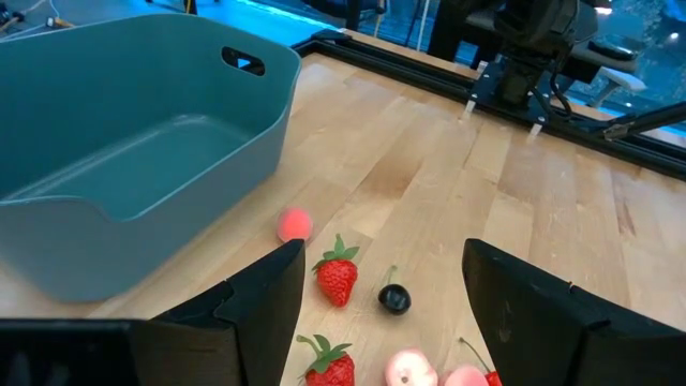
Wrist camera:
### am I lined up on the pink ball at [296, 225] to within 4 centimeters
No

### Can you see if the strawberry at [334, 268] is left of the fingertips?
Yes

### wrist cam: the strawberry at [334, 268] above or below the jaws' center line, how far
Down 8.9 centimeters

### How far does the TCP still need to travel forward to reach the level of the strawberry at [334, 268]?
Approximately 13.8 centimeters

### Give the depth of the pink ball at [296, 225] relative to the camera.
Approximately 30.5 centimeters

